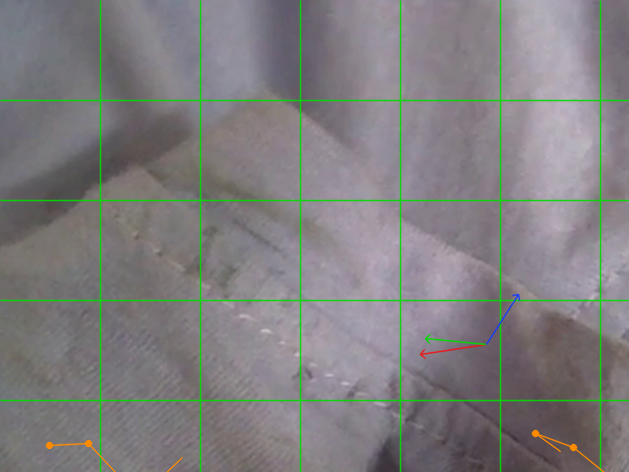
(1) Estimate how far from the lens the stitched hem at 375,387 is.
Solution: ~0.095 m.
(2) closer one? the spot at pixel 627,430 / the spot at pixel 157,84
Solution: The spot at pixel 627,430.
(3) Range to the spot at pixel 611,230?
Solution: ~0.100 m.
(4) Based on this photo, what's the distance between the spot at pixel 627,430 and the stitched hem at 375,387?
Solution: ~0.030 m.
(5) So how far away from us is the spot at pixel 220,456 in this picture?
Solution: ~0.093 m.
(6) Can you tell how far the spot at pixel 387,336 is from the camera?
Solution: ~0.096 m.
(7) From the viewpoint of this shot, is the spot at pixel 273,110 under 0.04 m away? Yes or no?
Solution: No.
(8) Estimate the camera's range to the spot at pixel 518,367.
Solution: ~0.093 m.
